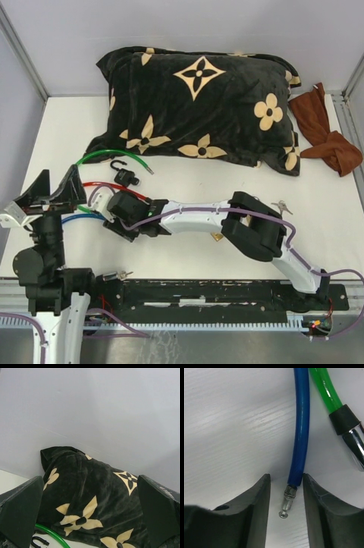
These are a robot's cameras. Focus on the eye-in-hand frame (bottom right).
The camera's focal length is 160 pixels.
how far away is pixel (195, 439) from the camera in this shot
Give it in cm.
about 15.2 centimetres
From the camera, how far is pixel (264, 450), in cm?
about 15.0 centimetres
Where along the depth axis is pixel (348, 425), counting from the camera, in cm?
about 12.4 centimetres
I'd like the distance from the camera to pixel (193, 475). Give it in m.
about 0.158 metres
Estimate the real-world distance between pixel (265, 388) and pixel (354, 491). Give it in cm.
about 12.6 centimetres
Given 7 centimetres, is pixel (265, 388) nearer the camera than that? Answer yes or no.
no
